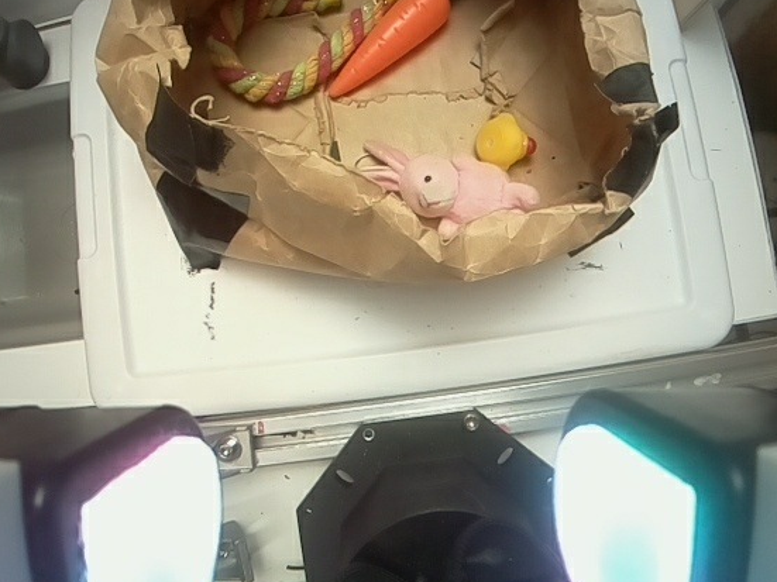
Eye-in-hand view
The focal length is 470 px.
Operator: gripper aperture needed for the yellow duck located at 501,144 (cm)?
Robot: 2.8 centimeters.
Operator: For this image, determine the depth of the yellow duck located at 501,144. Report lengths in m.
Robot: 0.279 meters.
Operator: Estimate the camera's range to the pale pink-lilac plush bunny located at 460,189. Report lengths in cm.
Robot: 27.7 centimeters.
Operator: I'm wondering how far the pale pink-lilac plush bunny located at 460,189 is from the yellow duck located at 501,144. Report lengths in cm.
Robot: 3.8 centimeters.
